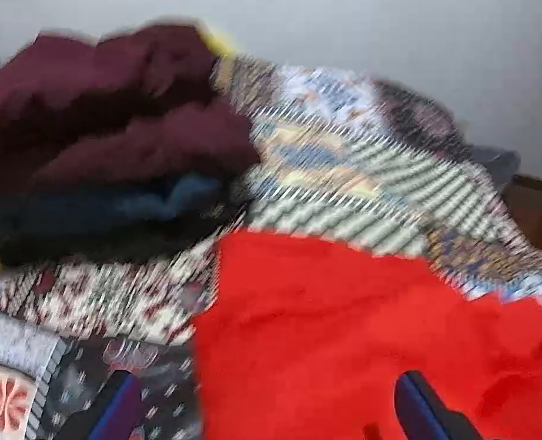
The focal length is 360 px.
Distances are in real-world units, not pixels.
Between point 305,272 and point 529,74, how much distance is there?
179.0 centimetres

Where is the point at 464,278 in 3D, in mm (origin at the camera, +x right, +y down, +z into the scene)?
(227, 61, 377)

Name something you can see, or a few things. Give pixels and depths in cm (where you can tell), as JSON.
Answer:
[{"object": "red garment", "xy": [342, 369]}, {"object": "patchwork bed cover", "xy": [126, 312], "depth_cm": 26.5}]

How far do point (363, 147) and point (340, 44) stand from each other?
0.909 metres

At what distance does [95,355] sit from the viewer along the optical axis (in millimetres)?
234

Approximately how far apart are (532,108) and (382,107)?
1431 mm

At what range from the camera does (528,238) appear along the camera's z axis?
1399 millimetres

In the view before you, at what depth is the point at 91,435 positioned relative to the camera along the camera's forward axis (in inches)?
2.63

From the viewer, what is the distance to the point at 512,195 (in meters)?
1.654

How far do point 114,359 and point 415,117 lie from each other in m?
0.680

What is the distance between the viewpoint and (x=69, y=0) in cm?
99.8

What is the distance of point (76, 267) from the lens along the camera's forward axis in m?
0.303

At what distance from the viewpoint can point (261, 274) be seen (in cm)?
26.6

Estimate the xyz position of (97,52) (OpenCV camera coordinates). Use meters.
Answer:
(-0.149, -0.154, 0.269)

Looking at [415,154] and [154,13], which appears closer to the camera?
[415,154]

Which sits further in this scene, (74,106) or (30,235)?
(30,235)

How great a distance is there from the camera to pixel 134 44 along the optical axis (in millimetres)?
280

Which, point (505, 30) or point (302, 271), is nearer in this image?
point (302, 271)
